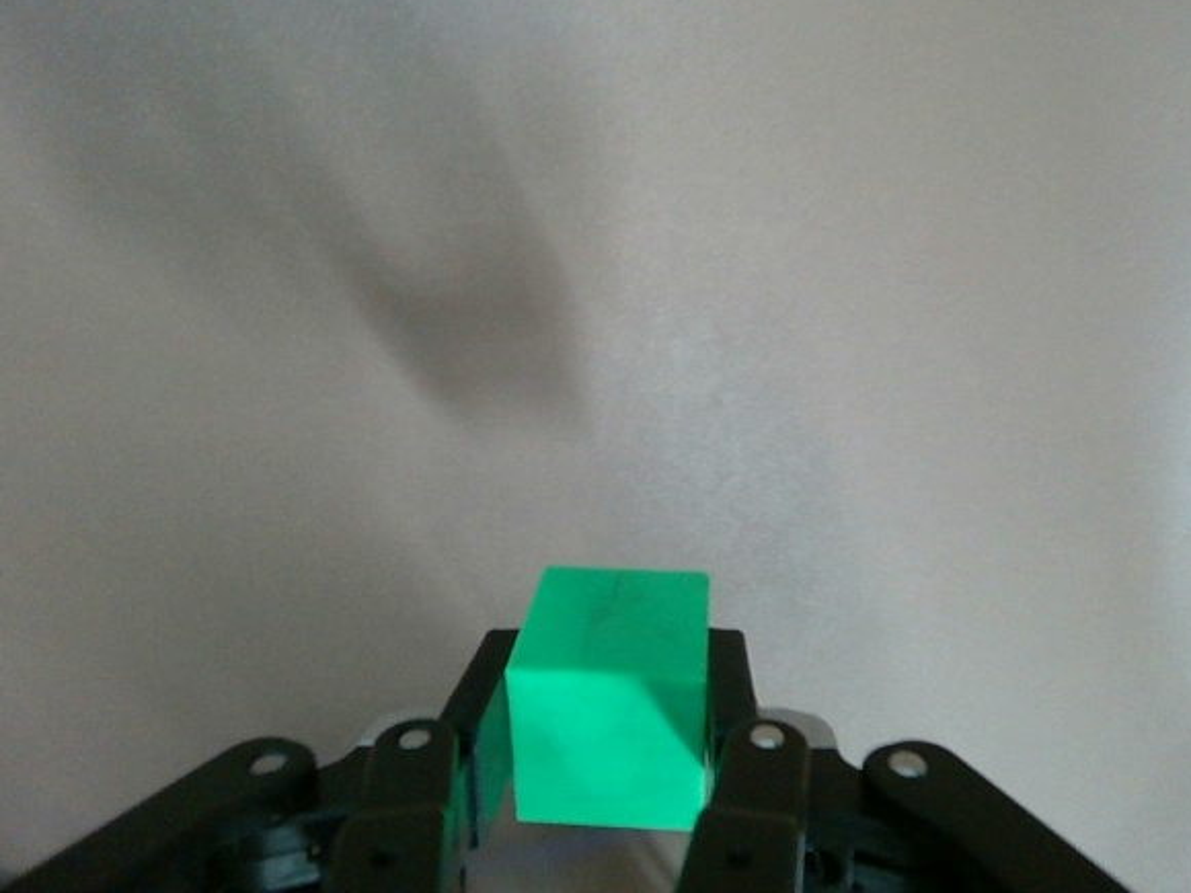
the green cube distance from lens = 13cm
the green cube grip opening = 3cm
